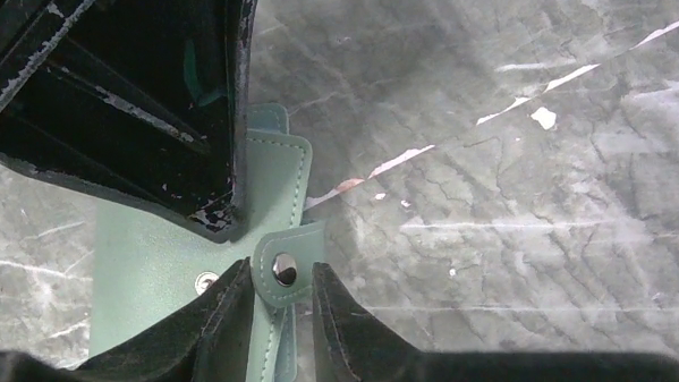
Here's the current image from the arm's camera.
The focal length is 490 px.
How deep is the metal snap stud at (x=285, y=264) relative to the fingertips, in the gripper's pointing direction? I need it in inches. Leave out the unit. 0.3
